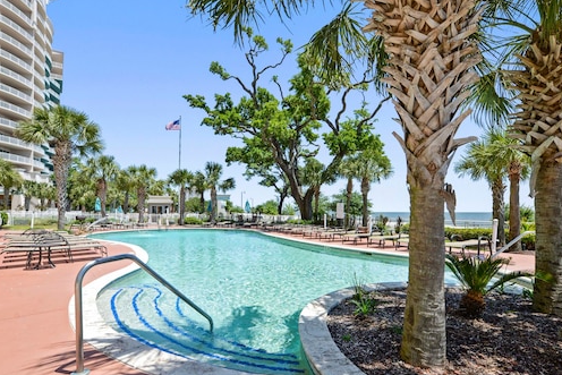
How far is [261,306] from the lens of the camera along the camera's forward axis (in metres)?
6.96

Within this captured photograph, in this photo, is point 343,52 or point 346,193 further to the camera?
point 346,193

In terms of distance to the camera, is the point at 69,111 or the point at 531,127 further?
the point at 69,111

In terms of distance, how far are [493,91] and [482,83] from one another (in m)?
0.36

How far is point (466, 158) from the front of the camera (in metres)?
19.5

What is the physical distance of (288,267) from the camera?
11.2m

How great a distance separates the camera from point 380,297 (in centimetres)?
620

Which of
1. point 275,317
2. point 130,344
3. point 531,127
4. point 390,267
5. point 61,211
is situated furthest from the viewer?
point 61,211

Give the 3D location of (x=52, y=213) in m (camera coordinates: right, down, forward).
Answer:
(-27.09, 3.12, 37.78)

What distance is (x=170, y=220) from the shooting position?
108 ft

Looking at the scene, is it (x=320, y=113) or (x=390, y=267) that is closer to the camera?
(x=390, y=267)

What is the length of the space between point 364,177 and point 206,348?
22.9m

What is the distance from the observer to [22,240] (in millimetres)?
9882

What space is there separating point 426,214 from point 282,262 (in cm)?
944

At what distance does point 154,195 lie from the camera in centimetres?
5096

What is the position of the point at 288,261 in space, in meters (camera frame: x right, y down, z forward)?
(0.26, 2.86, 12.70)

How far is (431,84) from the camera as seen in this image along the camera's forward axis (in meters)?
3.39

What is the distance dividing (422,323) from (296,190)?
82.9ft

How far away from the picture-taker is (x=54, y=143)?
2068 cm

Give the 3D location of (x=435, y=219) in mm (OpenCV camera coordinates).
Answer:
(1568, 328, 3430)

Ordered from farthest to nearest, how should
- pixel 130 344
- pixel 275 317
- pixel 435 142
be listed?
pixel 275 317 → pixel 130 344 → pixel 435 142

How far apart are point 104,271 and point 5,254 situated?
5.03 metres

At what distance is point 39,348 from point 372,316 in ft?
14.6
